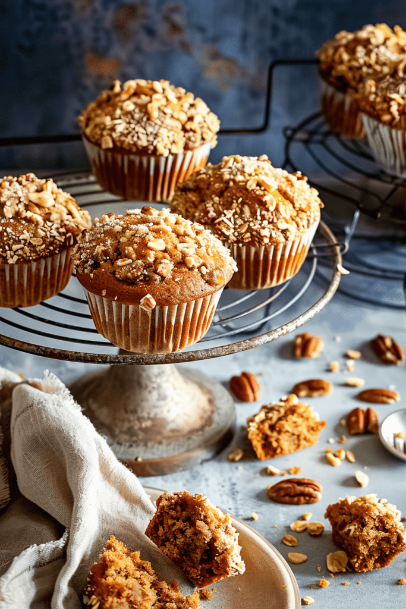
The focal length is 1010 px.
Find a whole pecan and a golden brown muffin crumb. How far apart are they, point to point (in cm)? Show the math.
Whole pecan: pixel (296, 491), depth ≈ 52.6 cm
Golden brown muffin crumb: pixel (197, 537), depth ≈ 44.1 cm
Gap in the image plane ≈ 5.2 cm
Depth gap = 52.6 - 44.1 = 8.5 cm
Distance = sqrt(gap in the image plane^2 + depth gap^2) = sqrt(5.2^2 + 8.5^2) = 10.0 cm
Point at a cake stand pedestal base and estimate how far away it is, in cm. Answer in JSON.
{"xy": [157, 414], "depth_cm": 56.6}
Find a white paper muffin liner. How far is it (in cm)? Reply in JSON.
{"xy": [153, 323], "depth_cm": 47.5}
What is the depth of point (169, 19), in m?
0.742
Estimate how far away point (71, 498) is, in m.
0.458
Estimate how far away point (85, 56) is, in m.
0.746
